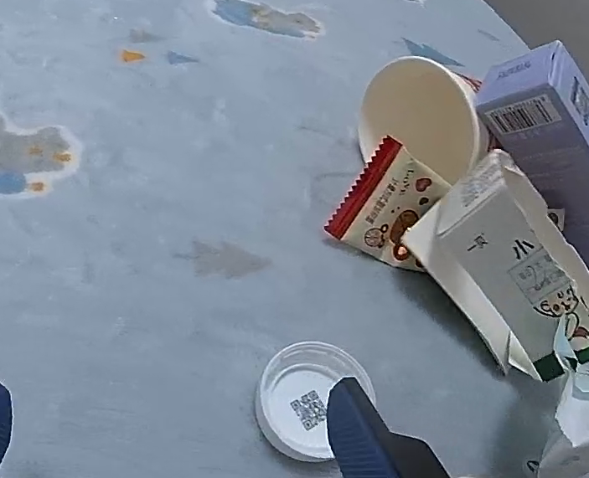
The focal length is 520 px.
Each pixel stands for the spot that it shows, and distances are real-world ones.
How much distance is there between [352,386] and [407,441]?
23mm

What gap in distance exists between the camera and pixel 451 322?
0.22m

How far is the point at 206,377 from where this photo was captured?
6.58 inches

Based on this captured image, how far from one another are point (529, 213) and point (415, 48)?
26.4cm

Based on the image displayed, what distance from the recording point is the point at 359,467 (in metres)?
0.10

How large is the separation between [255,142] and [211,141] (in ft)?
0.07

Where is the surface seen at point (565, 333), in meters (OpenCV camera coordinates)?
(0.111, 0.035, 0.185)

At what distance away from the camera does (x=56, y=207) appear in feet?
0.63

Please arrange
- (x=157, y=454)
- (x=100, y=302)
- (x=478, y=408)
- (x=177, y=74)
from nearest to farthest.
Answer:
(x=157, y=454) → (x=100, y=302) → (x=478, y=408) → (x=177, y=74)

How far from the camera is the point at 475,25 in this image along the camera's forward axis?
506 mm

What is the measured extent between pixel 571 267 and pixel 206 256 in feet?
0.48

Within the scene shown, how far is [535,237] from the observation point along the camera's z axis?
177 mm

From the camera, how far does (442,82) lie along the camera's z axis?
8.74 inches

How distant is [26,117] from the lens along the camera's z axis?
0.22 meters

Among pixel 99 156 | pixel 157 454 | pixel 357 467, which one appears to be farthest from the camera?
pixel 99 156

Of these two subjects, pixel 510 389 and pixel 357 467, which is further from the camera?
pixel 510 389

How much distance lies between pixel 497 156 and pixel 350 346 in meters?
0.09

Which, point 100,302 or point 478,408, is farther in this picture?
point 478,408

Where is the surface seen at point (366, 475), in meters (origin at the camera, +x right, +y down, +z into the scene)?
(0.016, 0.046, 0.095)

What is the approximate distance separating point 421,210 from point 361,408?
12.5cm

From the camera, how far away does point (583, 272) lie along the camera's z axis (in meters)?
0.18

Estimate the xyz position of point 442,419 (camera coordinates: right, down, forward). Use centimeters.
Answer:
(6.0, 6.7, 18.5)

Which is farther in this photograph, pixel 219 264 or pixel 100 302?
pixel 219 264
